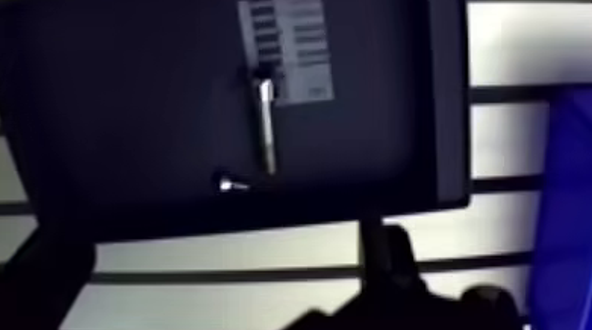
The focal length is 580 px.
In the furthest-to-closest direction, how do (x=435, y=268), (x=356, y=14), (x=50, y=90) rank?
(x=435, y=268) > (x=50, y=90) > (x=356, y=14)

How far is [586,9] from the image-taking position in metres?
0.238

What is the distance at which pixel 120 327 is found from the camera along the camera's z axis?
1.123 ft

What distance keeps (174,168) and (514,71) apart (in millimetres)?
168

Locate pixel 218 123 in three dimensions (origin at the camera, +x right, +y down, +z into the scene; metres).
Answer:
(-0.036, -0.019, 0.267)

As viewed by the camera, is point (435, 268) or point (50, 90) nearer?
point (50, 90)

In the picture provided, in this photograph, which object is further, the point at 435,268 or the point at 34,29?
the point at 435,268

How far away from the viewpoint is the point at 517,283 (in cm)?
31.6

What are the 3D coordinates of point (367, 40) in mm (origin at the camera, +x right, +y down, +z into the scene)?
(30, -54, 246)

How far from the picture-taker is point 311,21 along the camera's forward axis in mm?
243

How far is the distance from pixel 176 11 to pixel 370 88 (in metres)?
0.092

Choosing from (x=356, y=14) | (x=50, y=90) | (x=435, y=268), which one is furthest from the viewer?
(x=435, y=268)

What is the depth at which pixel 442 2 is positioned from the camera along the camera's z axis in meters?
0.215

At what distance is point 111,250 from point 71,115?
8.7 cm

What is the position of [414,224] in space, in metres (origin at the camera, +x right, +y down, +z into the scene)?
(0.061, 0.031, 0.298)

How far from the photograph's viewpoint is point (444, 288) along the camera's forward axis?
1.044 ft

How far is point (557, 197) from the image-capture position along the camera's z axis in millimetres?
260

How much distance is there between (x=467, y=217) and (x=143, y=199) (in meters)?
0.167

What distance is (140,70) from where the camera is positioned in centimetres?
25.6

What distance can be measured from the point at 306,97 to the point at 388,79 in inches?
1.47

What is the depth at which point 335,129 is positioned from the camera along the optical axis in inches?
10.49

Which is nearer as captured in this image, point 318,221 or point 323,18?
point 323,18

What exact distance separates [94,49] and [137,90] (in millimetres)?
28
